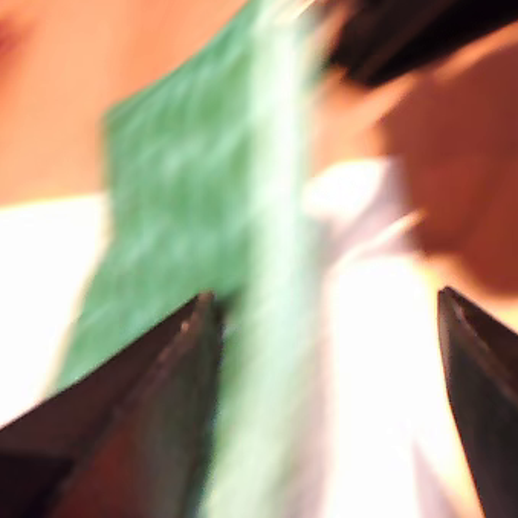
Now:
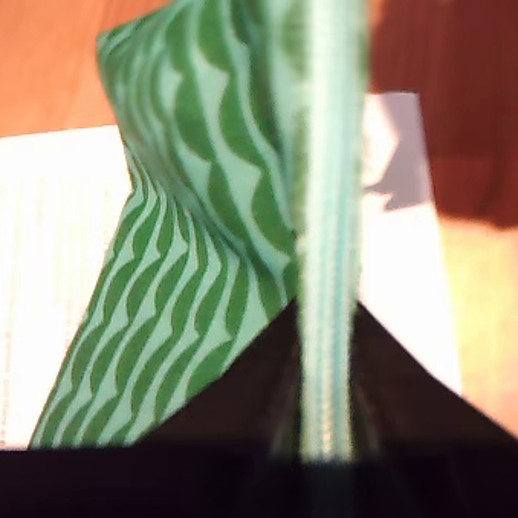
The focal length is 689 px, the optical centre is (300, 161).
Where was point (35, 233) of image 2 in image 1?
[57, 296]
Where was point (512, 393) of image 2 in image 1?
hidden
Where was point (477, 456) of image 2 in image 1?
on the gripper
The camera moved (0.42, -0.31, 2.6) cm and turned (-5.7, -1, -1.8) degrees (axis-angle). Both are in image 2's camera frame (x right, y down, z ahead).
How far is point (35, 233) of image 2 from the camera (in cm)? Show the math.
In image 1: (57, 296)
Lens distortion: small
Without the rotation = (57, 296) rotated by (5.7, 1, 1.8) degrees = (71, 218)
Disparity in x = 71 - 35 = 36 px
Pixels from centre = 71 - 300 = -229 px
Depth = (focal length * move right - pixels from centre * move ahead) / disparity = (689 * 0.42 - (-229) * 2.6) / 36 = (289.38 - (-595.4)) / 36 = 884.78 / 36 = 24.6 cm
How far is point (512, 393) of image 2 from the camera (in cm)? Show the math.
In image 1: hidden, so can't triangulate
Depth: about 21.5 cm
